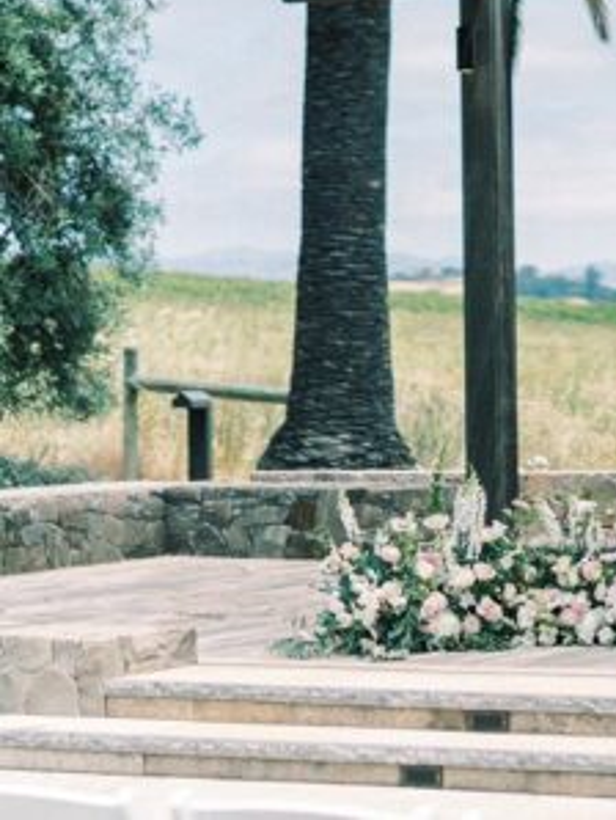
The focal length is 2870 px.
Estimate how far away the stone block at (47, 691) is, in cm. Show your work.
Opposite edges: (15, 687), (79, 687)
Actual span ~ 23.2 cm
Span in the image = 79 - 15 = 64 px
Depth = focal length * actual span / span in the image = 2870 * 23.2 / 64 = 1040.4 cm
